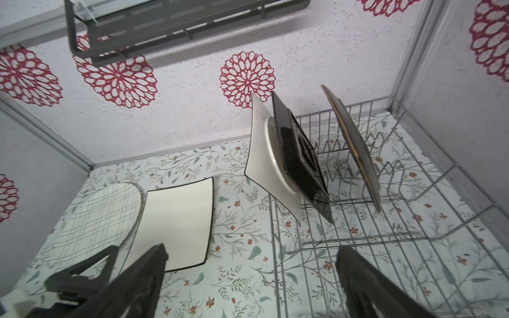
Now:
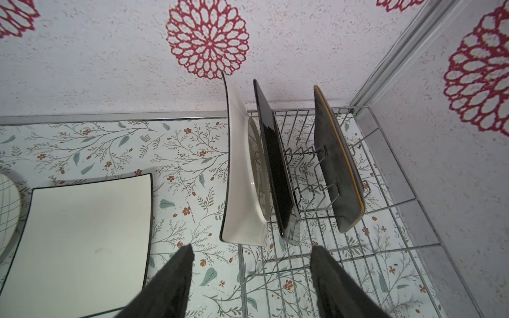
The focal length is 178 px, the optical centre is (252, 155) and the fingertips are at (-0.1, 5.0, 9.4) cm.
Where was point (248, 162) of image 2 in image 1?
[268, 145]
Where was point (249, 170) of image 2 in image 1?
[269, 151]
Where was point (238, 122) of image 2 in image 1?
[260, 119]
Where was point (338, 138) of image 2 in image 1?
[338, 115]
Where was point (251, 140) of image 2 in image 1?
[271, 129]
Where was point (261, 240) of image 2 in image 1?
[294, 211]
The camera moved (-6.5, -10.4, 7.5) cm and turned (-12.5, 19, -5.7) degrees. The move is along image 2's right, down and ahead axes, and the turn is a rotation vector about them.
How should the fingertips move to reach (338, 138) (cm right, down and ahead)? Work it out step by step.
Match in image 1: (338, 115)
Lens distortion: small
Corrected for the turn = (338, 115) rotated by (12.5, -19, 5.7) degrees = (282, 84)
Parallax in x = 282 - 338 = -56 px
Pixels from centre = 282 - 252 = 30 px
Depth = (focal length * move right - pixels from centre * move ahead) / parallax = (178 * (-6.5) - 30 * 7.5) / (-56) = (-1157 - 225) / (-56) = -1382 / (-56) = 24.7 cm
Right of the camera ≈ 11.8 cm
Down from the camera ≈ -2.1 cm
Offset = (right, down, depth) - fingertips = (11.8, -2.1, 24.7) - (-0.1, 5.0, 9.4) = (11.9, -7.1, 15.3) cm
Between the fingers? no
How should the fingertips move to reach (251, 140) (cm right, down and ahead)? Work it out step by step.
Match in image 1: (271, 129)
Lens distortion: small
Corrected for the turn = (271, 129) rotated by (12.5, -19, 5.7) degrees = (215, 85)
Parallax in y = 85 - 140 = -55 px
Pixels from centre = 85 - 155 = -70 px
Depth = (focal length * move down - pixels from centre * move ahead) / parallax = (178 * (-10.4) - (-70) * 7.5) / (-55) = (-1851.2 - (-525)) / (-55) = -1326.2 / (-55) = 24.1 cm
Right of the camera = (x - centre x) * depth / focal length = (251 - 252) * 24.1 / 178 = -0.1 cm
Down from the camera = (y - centre y) * depth / focal length = (140 - 155) * 24.1 / 178 = -2.0 cm
Offset = (right, down, depth) - fingertips = (-0.1, -2.0, 24.1) - (-0.1, 5.0, 9.4) = (0.0, -7.0, 14.7) cm
Between the fingers? no
